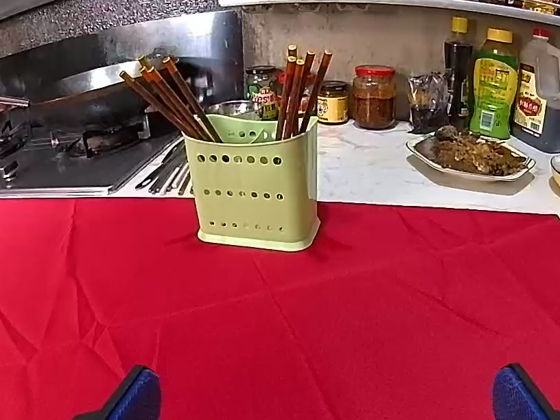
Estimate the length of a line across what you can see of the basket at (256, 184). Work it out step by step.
Physical size ≈ 15.5 cm
Edge pixels: (251, 119), (251, 246)
Apparent size = 246 − 119 = 127 px
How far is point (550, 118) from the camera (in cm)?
75.7
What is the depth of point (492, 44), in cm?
76.1
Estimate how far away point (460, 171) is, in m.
0.616
